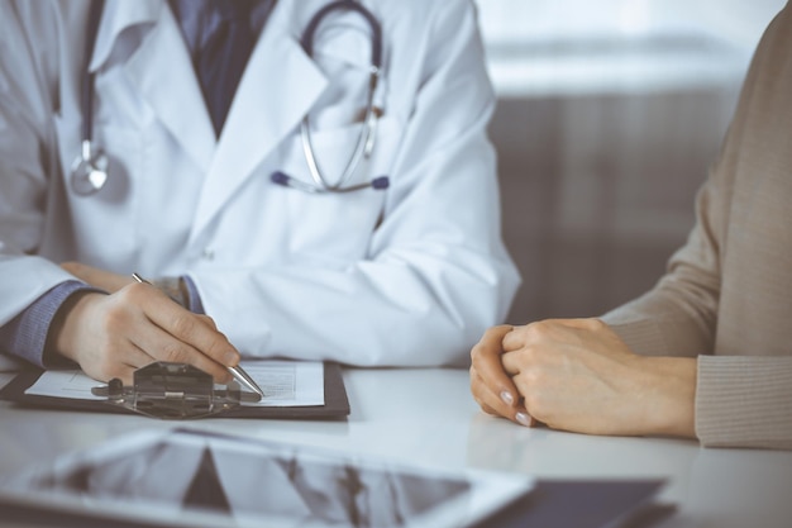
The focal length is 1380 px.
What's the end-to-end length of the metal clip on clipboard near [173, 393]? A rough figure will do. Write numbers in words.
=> eleven centimetres
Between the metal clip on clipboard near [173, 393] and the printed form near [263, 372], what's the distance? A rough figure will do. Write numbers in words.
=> fourteen centimetres
